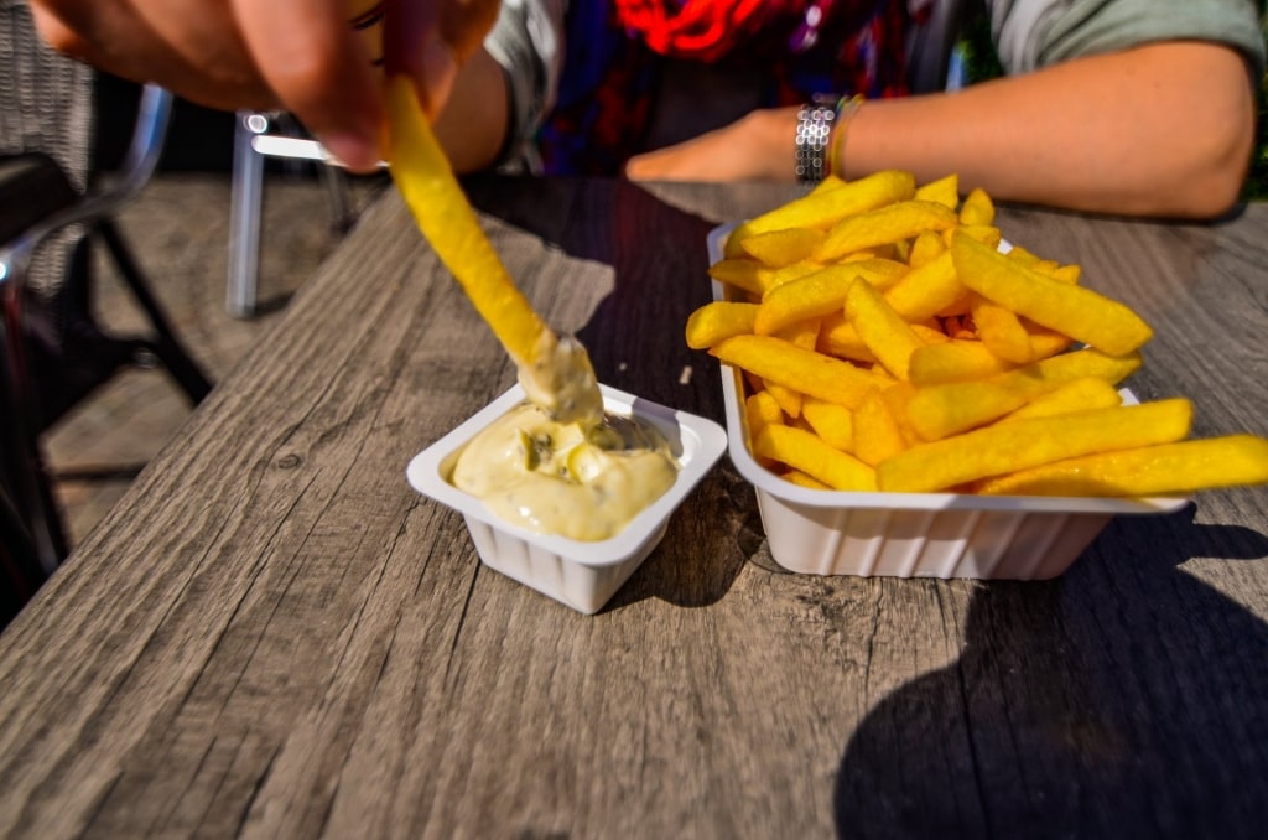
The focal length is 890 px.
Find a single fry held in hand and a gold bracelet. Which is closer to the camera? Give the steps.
Single fry held in hand: at (483, 265), depth ≈ 21.8 cm
Gold bracelet: at (840, 133), depth ≈ 48.9 cm
Depths: 21.8 < 48.9
Closer: single fry held in hand
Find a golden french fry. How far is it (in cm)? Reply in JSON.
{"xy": [1032, 444], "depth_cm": 24.1}
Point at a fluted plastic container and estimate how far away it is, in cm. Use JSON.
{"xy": [916, 518], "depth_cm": 25.2}
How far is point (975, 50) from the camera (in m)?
0.68
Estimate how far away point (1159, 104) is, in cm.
43.8
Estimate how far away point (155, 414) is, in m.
0.71
